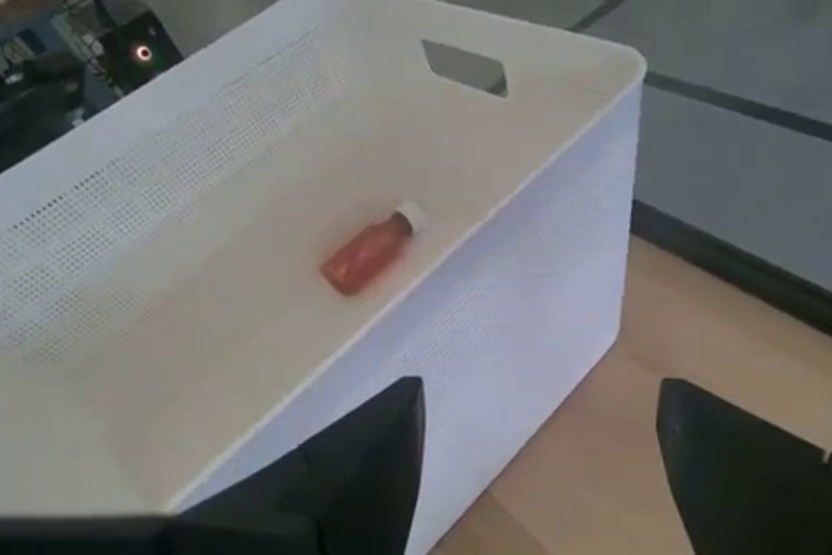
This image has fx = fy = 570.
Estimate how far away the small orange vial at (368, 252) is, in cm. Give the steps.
Real size ~ 10.5 cm
Edges: (332, 285), (419, 208)
Apparent size = sqrt((419 - 332)**2 + (285 - 208)**2) = 116 px
Depth = focal length * real size / apparent size = 570 * 10.5 / 116 = 51.6 cm
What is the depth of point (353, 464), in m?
0.07
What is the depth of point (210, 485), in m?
0.19
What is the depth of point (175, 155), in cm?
40.9
